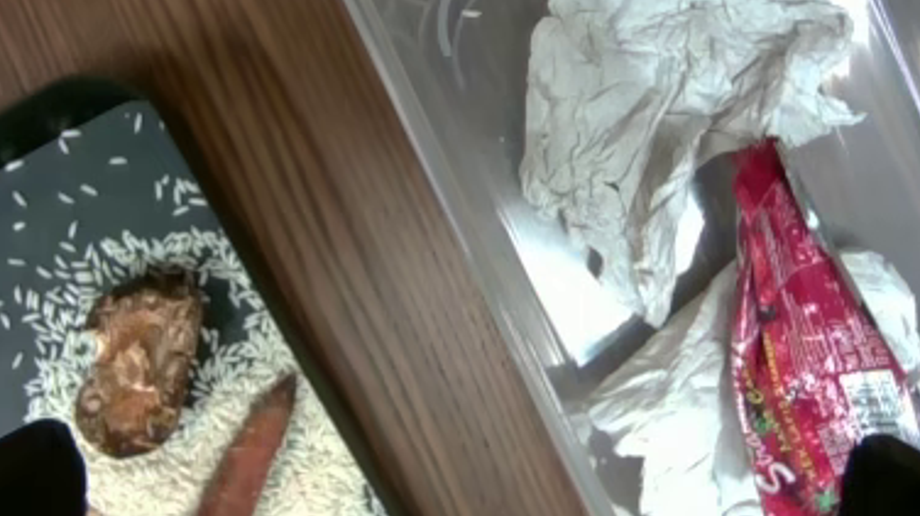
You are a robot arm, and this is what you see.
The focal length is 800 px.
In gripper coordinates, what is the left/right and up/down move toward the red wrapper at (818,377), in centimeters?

right 12.1 cm, down 10.6 cm

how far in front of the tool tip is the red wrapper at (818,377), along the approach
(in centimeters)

about 14.4 cm

